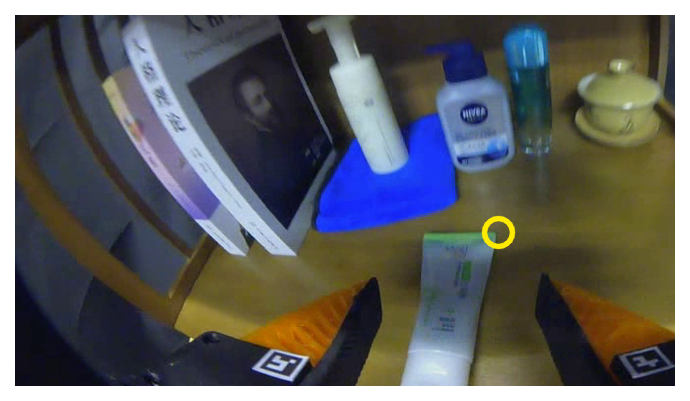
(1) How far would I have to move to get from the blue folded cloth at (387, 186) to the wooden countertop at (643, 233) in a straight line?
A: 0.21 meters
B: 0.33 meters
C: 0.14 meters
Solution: A
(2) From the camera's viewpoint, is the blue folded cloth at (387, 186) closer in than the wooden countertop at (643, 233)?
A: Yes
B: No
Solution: B
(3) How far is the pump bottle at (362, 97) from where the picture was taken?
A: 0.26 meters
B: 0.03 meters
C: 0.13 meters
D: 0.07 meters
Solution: A
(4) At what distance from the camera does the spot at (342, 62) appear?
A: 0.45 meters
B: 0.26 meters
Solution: B
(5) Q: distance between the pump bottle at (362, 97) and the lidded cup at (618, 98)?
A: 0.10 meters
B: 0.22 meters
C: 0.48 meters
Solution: B
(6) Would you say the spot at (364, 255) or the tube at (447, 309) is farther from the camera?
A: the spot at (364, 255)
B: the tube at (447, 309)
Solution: A
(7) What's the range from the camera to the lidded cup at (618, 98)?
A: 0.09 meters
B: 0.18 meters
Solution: B
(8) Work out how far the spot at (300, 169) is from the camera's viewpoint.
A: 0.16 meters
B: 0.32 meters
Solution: B
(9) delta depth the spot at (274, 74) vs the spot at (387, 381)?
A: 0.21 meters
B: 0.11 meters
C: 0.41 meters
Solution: B
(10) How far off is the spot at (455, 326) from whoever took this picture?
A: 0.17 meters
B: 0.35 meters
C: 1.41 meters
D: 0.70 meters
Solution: A
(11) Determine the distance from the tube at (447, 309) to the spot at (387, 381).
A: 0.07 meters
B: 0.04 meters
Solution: A
